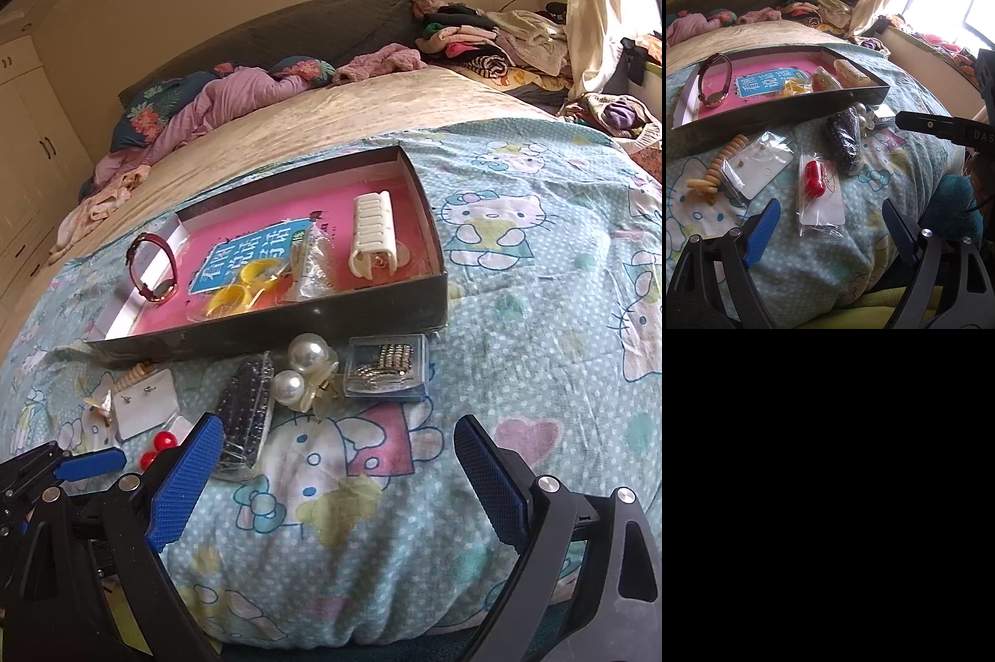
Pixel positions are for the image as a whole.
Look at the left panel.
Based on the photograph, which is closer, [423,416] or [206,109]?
[423,416]

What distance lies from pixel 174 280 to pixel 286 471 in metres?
0.219

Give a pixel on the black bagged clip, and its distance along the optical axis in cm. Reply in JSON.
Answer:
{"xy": [244, 413], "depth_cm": 16.4}

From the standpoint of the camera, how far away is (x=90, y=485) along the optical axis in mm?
179

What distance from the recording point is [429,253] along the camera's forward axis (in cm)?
20.6

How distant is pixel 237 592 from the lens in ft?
0.401

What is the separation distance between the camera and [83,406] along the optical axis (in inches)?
9.22

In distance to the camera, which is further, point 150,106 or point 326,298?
point 150,106

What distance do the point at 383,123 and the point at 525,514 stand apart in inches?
24.37

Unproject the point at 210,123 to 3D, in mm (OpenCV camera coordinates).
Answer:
(-584, -993, 1181)

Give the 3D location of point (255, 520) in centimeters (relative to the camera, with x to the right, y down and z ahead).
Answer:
(-4.2, 10.3, 14.4)

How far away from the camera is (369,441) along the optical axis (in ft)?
0.507

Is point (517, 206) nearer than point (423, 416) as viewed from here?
No

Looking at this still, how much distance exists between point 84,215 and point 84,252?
1.282ft

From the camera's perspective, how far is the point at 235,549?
0.444ft

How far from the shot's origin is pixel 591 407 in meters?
0.114

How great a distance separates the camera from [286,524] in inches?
5.41

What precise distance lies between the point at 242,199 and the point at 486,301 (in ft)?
0.991
